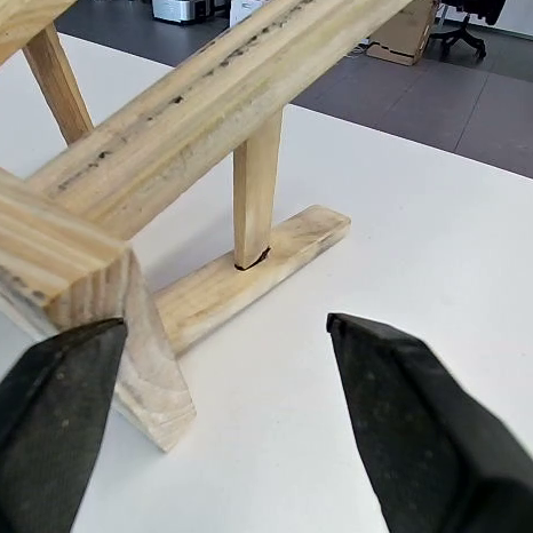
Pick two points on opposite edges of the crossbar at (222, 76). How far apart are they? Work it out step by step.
True span ≈ 4.3 cm
Endpoints: (202, 49), (259, 124)
Apparent span = √((259 − 202)² + (124 − 49)²) = 94 px
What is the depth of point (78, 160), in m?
0.14
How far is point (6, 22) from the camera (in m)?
0.20
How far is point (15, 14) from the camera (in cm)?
20.6
